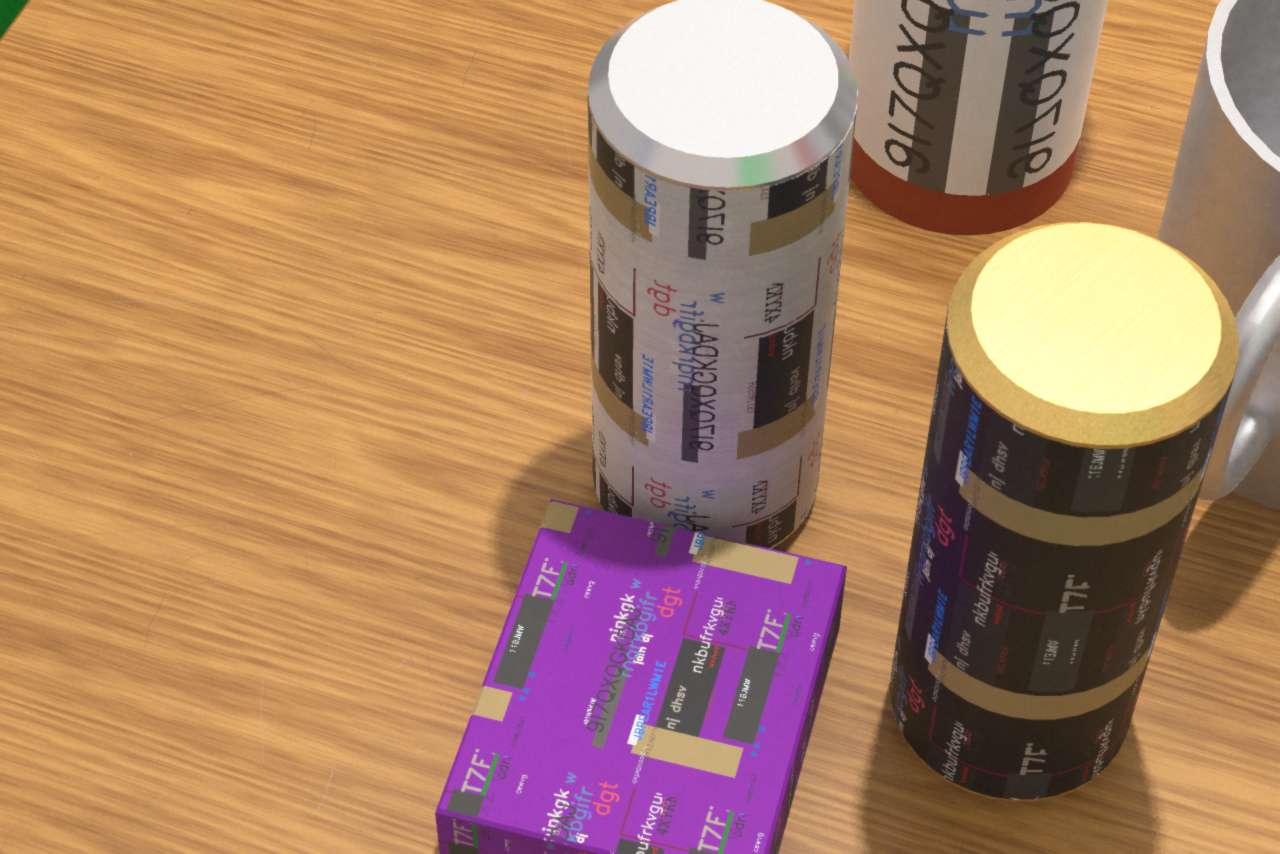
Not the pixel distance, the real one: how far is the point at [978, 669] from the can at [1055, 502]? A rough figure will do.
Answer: approximately 6 cm
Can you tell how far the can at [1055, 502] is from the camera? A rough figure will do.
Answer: approximately 47 cm
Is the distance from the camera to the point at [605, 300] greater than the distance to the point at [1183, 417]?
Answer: yes
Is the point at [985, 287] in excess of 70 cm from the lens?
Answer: no
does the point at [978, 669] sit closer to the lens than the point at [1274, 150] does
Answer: yes
